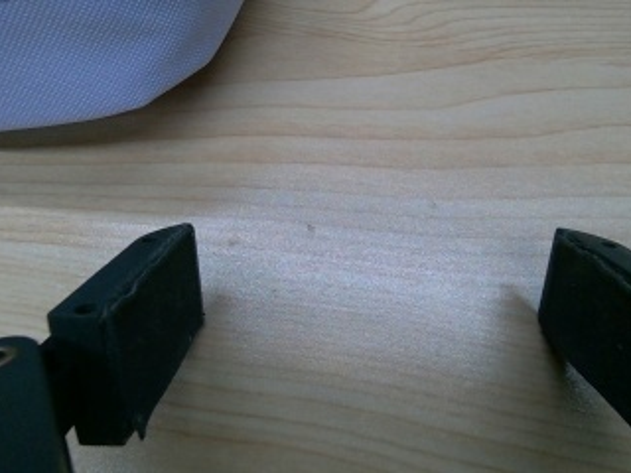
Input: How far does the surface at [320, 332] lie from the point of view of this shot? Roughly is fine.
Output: It's about 10 centimeters away.
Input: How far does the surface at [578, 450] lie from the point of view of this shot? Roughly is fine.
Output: It's about 9 centimeters away.
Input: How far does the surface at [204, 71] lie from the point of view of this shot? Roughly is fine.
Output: It's about 14 centimeters away.
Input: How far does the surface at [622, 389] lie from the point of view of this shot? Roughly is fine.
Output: It's about 7 centimeters away.
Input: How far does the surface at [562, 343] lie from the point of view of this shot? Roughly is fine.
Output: It's about 8 centimeters away.
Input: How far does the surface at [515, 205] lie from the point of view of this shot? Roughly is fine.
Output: It's about 11 centimeters away.
